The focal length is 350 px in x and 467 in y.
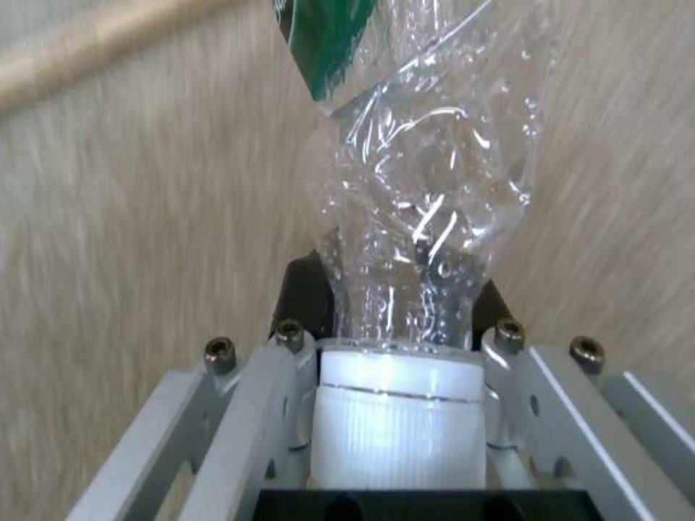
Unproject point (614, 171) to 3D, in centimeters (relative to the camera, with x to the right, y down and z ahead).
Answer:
(16.5, -4.0, 21.4)

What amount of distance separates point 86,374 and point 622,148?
344mm

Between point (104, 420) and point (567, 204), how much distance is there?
11.27 inches

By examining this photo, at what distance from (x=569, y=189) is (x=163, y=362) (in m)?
0.257

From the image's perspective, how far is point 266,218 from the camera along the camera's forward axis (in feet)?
0.745

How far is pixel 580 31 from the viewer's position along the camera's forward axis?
0.838 feet

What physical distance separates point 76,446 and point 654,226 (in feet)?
1.116

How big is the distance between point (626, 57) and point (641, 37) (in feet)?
0.066

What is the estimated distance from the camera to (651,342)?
0.590 feet

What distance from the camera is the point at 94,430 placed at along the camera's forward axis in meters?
0.196

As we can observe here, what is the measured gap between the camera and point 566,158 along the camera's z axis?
0.727 ft

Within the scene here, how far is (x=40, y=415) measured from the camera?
0.657 ft

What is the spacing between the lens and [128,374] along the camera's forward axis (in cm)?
20.4

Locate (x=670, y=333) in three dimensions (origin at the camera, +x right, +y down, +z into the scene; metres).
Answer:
(0.169, 0.029, 0.180)

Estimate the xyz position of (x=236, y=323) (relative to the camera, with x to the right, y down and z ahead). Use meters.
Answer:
(-0.066, 0.029, 0.210)

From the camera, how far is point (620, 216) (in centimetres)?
20.4

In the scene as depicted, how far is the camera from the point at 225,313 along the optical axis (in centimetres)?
21.3

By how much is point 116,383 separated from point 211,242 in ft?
0.266
